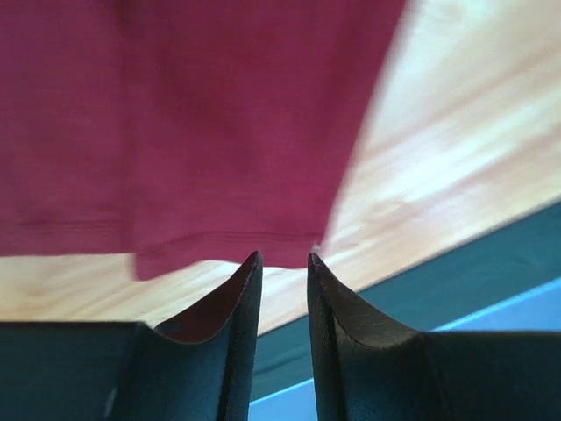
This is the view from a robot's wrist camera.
The maroon cloth at <178, 132> is the destination. Which way should the stitched hem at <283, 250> be pushed: left or right?
Answer:
left
moving the gripper 0.1 m forward: do the fingertips end up short of the stitched hem? Write 1 for yes and 0 for no.
Answer:
0
If you start at the maroon cloth at <178, 132> and move toward the stitched hem in the picture, do you go down or up?
Answer:
down
